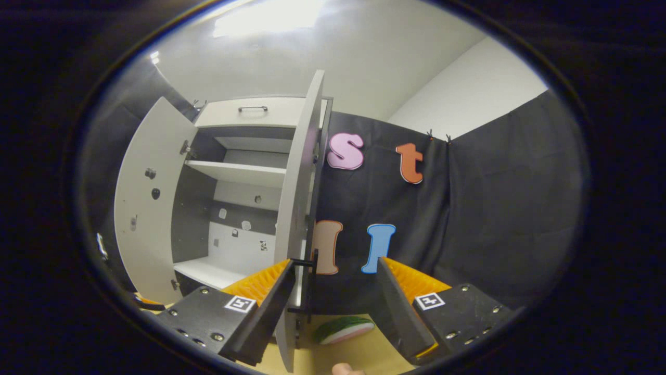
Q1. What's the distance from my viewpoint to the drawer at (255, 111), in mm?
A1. 464

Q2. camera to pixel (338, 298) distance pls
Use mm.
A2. 693

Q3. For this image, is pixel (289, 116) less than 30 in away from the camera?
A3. Yes

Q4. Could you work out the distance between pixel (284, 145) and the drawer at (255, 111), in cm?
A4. 19.8

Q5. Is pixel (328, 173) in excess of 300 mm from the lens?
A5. Yes

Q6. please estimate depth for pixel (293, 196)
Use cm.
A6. 17.5

